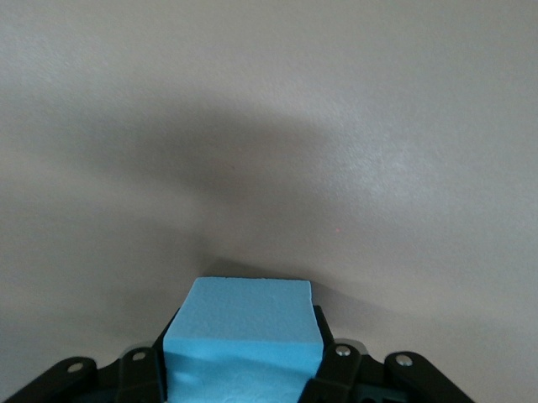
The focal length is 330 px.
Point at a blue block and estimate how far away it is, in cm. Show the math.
Pixel: (244, 343)
Opposite edges: (164, 340), (321, 340)
Apparent size = 321 - 164 = 157 px
Actual size: about 5.7 cm
Depth = focal length * actual size / apparent size = 330 * 5.7 / 157 = 12.0 cm
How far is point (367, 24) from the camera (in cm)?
14.6
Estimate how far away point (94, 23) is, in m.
0.149
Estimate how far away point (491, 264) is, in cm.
16.3
